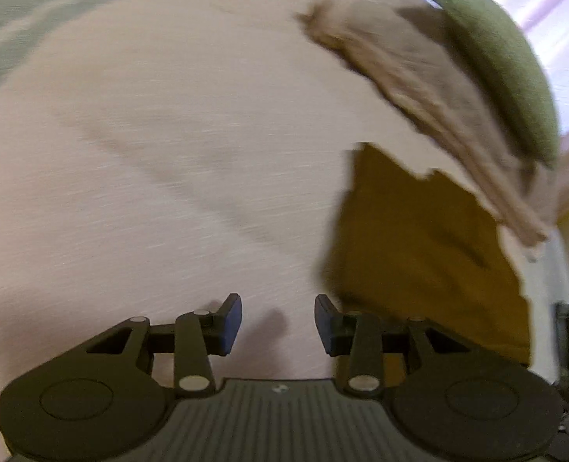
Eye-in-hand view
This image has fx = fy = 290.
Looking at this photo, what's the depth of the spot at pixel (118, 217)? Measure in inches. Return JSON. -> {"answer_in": 6.4}
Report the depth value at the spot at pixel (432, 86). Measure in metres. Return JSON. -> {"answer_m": 0.394}
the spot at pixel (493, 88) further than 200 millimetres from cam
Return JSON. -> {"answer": true}
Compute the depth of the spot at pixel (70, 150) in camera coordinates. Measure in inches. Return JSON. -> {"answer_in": 6.3}
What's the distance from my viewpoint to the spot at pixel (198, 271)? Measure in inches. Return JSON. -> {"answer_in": 6.8}
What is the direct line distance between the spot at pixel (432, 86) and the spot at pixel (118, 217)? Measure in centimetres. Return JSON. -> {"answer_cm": 48.0}
